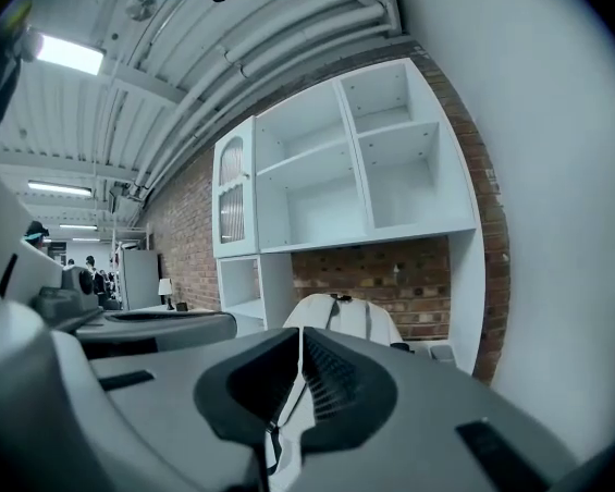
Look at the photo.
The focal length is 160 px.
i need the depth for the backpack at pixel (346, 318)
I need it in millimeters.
Depth: 428 mm.

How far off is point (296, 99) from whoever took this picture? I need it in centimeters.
56.9 cm, roughly.

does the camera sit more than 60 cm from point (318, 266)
yes

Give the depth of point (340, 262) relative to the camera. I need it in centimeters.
About 78.3 cm.

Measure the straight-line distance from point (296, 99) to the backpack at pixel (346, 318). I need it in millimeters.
855 mm or so.

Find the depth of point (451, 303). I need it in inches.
About 19.9 in.

